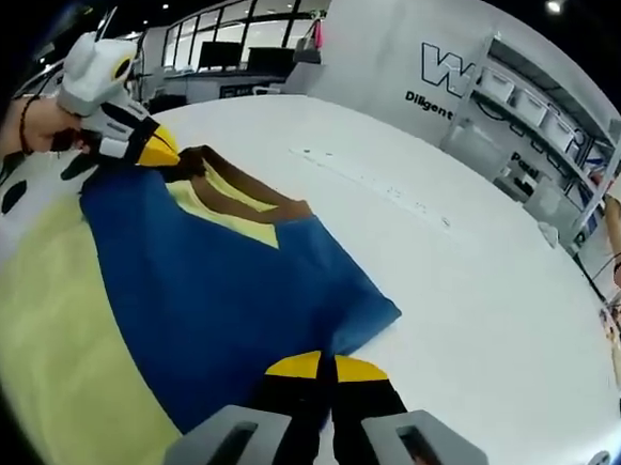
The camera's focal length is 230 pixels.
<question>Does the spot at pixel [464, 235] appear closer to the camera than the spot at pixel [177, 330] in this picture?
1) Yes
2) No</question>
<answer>2</answer>
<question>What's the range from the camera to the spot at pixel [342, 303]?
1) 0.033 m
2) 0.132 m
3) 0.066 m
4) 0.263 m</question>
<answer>2</answer>
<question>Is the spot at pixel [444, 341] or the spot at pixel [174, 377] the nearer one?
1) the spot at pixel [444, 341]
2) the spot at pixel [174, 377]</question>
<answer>2</answer>
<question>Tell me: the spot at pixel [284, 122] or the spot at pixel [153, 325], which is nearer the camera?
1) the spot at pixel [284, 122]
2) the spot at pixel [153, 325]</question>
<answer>2</answer>
